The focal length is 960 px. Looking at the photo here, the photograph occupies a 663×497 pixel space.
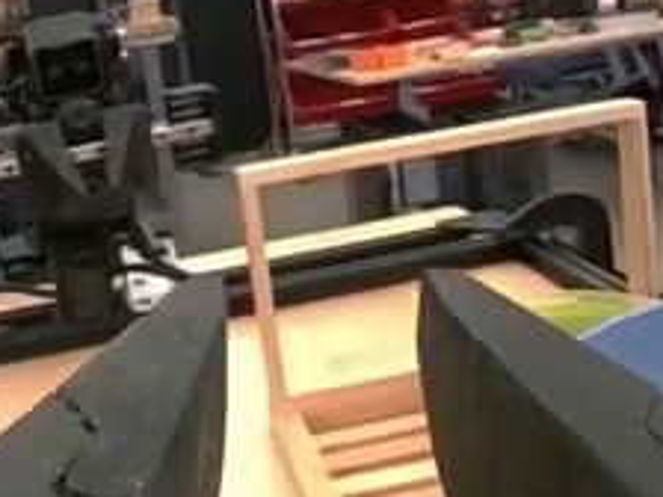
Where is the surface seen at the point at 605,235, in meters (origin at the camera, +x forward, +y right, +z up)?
(0.856, 0.233, 0.014)

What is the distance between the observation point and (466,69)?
319.0 centimetres

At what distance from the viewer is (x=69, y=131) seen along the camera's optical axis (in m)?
0.608

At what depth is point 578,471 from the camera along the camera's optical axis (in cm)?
7.2

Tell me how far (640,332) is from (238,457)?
276mm

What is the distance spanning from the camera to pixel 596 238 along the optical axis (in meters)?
0.855

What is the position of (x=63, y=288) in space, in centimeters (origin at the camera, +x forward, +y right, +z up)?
(76.5, -21.9, -3.2)

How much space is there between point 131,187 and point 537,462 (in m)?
0.528

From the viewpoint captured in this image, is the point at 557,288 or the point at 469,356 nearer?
the point at 469,356

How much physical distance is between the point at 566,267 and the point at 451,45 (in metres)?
2.719

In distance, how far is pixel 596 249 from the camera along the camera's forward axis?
2.809ft

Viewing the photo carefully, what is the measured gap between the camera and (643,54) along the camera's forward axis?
4.264 meters

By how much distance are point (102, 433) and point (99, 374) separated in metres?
0.011

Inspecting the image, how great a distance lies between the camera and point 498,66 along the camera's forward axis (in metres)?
3.302

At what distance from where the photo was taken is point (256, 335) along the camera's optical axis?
2.474 ft

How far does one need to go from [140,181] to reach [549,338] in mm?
541

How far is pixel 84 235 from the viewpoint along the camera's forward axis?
2.477 feet

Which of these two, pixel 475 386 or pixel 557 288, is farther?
pixel 557 288

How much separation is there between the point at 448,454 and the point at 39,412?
0.045 meters

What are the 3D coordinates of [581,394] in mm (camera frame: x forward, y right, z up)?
(77, 19, -11)
